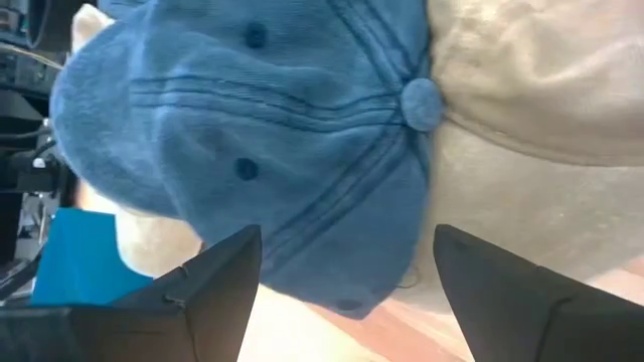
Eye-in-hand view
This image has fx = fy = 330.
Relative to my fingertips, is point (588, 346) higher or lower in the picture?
Lower

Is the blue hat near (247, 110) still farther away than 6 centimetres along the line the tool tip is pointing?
No

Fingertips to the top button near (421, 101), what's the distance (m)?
0.056

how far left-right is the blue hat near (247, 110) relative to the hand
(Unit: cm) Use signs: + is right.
-3.7

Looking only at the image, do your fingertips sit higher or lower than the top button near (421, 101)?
Lower

